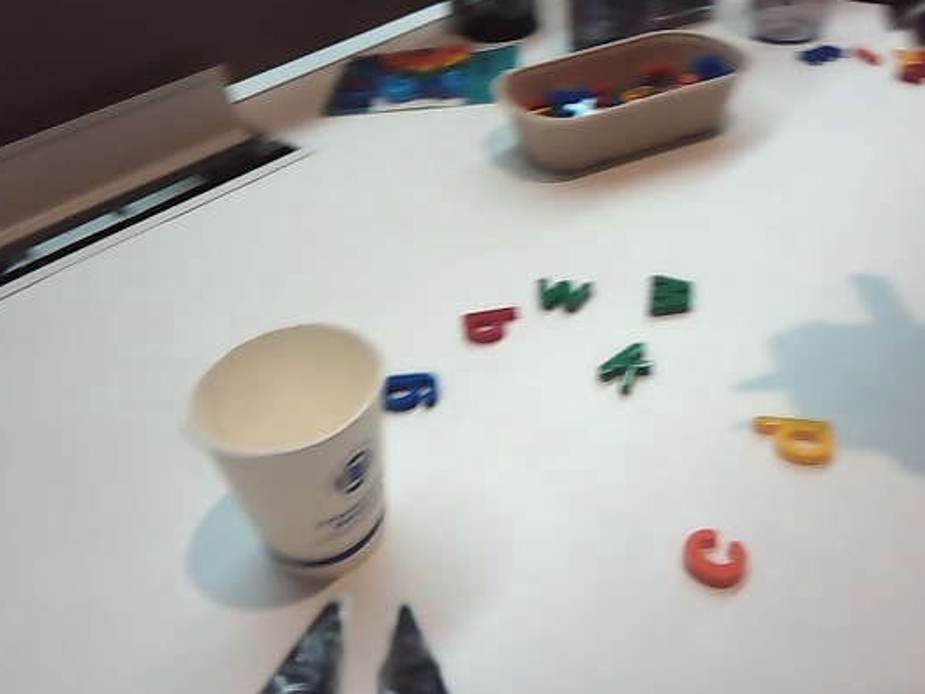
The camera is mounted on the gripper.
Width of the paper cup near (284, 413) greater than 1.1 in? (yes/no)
yes
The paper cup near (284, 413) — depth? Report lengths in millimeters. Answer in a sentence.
The paper cup near (284, 413) is at a depth of 340 mm.
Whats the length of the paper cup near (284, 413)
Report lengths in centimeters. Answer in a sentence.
In the real world, the longest dimension of the paper cup near (284, 413) is about 9.5 cm.
